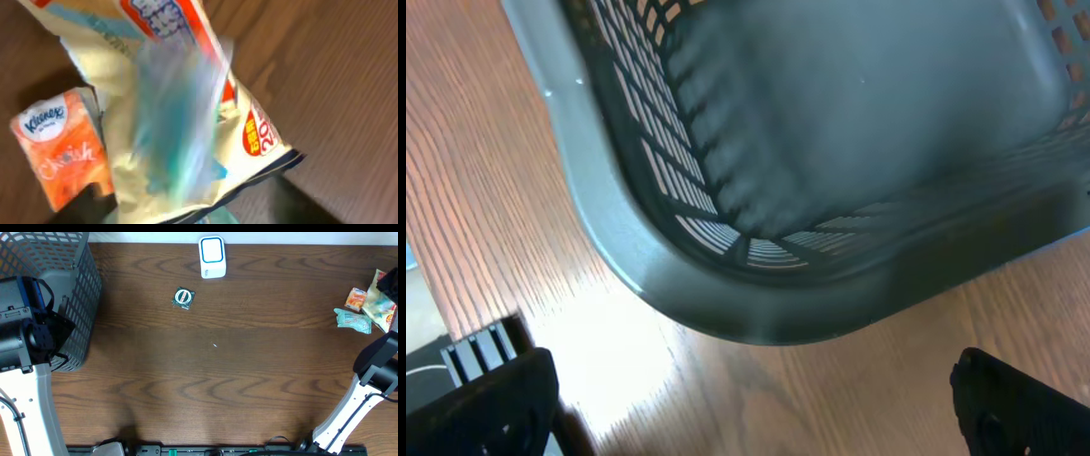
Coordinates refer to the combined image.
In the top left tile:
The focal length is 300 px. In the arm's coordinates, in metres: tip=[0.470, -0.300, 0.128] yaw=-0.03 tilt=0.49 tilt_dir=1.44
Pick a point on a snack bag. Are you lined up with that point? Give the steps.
Snack bag: pixel (117, 33)
Where the gripper would land: (172, 165)
Error right in the image ≈ -0.034 m
Error up in the image ≈ 0.079 m
Image right, in the arm's axes = (cos(yaw), sin(yaw)) = (cos(-0.03), sin(-0.03)) = (1.000, -0.030)
Image up, in the arm's axes = (-sin(yaw), cos(yaw)) = (0.030, 1.000)
Move = error right × image right + error up × image up = -0.034 × (1.000, -0.030) + 0.079 × (0.030, 1.000) = (-0.032, 0.080) m
Target = tip + move = (0.470, -0.300) + (-0.032, 0.080) = (0.438, -0.220) m
Distance to move = √((-0.032)² + 0.080²) = 0.086 m
Lined up (within 0.02 m)? 0.086 ≥ 0.02, so no
